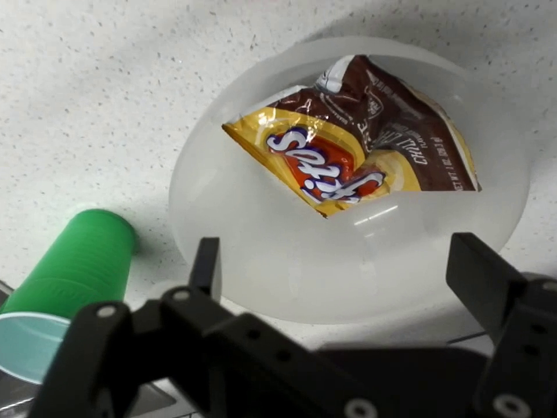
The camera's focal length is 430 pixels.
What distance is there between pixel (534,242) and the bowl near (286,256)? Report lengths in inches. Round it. roughly 8 inches
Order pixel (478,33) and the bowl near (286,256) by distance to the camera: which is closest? pixel (478,33)
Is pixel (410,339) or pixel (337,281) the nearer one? pixel (337,281)
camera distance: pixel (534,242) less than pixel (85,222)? no
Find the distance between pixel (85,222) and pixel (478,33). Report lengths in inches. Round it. roughly 12 inches
